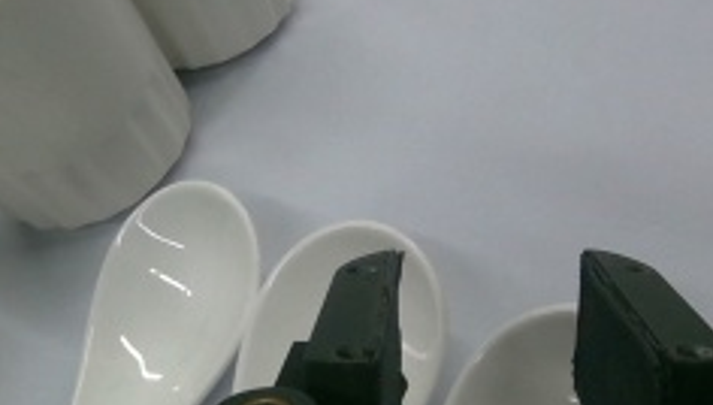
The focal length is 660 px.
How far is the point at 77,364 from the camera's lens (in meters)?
0.166

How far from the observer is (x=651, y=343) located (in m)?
0.068

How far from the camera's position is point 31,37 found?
0.492ft

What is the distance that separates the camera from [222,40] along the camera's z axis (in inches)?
8.32

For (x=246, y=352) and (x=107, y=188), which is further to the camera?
(x=107, y=188)

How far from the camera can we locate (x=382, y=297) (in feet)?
0.273

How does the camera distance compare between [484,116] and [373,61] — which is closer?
[484,116]

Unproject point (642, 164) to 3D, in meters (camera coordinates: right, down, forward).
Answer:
(0.073, -0.010, 0.161)

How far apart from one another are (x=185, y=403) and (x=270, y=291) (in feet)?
0.096

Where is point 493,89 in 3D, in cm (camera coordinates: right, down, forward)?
(4.0, -3.2, 18.9)

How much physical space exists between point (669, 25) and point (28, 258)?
0.635 feet

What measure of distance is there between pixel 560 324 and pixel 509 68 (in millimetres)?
102

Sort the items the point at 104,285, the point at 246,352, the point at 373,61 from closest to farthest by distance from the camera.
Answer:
1. the point at 246,352
2. the point at 104,285
3. the point at 373,61

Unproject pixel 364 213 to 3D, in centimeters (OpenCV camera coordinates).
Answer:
(0.3, 0.3, 17.4)

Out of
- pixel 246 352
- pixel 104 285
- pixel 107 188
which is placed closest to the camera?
pixel 246 352

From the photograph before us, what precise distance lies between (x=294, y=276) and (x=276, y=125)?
7.0cm

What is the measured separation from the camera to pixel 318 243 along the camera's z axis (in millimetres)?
142

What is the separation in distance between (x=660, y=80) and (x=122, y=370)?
155mm

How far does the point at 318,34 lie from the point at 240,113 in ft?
0.125

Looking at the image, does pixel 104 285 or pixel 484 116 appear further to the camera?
pixel 484 116

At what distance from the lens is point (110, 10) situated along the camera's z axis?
0.168 metres

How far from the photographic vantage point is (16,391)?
16.6 cm

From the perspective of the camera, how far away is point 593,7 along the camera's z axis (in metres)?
0.199
